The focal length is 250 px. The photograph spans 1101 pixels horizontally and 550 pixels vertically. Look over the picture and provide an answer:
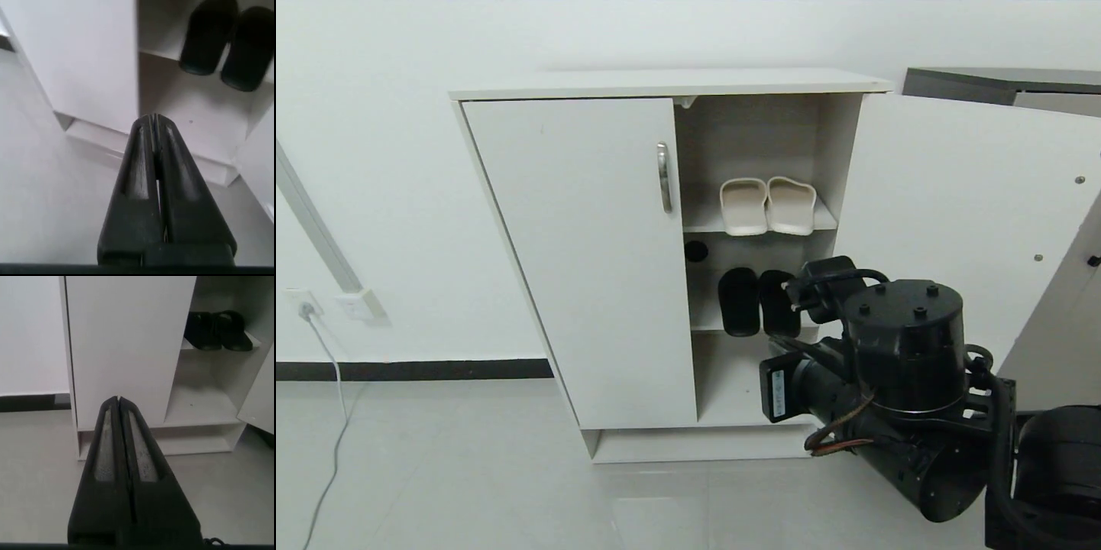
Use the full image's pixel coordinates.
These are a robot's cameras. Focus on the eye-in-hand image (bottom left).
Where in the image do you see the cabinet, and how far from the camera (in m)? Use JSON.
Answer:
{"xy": [121, 344], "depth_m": 0.495}

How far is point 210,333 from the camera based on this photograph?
2.118ft

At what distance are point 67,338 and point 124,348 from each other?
115 mm

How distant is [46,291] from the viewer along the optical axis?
62.8 centimetres

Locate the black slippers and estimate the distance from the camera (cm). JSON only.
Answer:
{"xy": [219, 331], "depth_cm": 64.6}

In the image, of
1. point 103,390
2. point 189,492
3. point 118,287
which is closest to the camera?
point 118,287

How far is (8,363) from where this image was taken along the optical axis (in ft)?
2.392

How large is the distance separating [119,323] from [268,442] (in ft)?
2.146

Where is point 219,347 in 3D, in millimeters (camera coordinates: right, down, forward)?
(182, -148, 599)

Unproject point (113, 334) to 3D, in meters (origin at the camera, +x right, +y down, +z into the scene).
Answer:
(-0.047, -0.149, 0.474)

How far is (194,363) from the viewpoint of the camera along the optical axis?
2.936 feet

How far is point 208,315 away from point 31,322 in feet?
1.573

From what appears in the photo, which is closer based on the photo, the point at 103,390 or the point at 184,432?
the point at 103,390

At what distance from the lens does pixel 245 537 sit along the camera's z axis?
0.623 m

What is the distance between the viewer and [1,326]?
657 mm

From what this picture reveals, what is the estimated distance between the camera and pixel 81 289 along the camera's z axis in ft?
1.335

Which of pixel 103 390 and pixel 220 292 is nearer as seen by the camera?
pixel 103 390

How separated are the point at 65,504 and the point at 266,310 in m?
0.660

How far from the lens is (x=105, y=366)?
0.517 metres
